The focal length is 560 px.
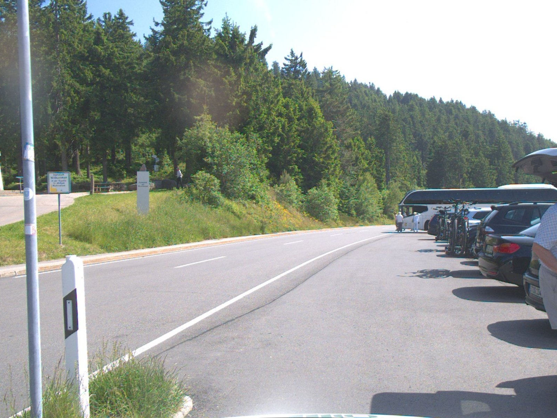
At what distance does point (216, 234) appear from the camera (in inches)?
1416

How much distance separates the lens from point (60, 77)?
56.3 m

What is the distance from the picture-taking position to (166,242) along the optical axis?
29379 mm

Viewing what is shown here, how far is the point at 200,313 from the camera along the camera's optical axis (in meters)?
8.39

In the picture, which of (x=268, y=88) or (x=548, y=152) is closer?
(x=548, y=152)

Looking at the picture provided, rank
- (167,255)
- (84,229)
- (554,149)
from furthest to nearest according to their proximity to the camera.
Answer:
(84,229) > (167,255) > (554,149)

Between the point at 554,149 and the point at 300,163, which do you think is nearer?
the point at 554,149

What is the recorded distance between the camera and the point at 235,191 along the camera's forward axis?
47557 mm

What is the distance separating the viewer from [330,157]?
243 ft

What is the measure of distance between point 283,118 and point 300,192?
1091cm

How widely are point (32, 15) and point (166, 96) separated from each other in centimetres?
5845

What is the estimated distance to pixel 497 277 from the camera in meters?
9.61

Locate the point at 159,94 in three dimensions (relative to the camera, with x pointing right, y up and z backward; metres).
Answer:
(-12.31, 11.32, -58.72)

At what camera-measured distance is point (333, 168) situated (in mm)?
73486

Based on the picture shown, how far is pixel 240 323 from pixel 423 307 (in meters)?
2.94

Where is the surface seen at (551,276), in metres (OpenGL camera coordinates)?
(2.07, -0.49, -4.18)

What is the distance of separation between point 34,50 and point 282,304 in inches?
242

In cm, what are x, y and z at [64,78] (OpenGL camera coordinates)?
(-2099, 1226, -5621)

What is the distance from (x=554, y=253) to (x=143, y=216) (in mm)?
25606

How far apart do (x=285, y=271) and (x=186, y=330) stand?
22.6ft

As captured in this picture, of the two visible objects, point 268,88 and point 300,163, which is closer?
point 268,88

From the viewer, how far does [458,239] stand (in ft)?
43.1

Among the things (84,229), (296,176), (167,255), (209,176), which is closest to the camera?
(167,255)
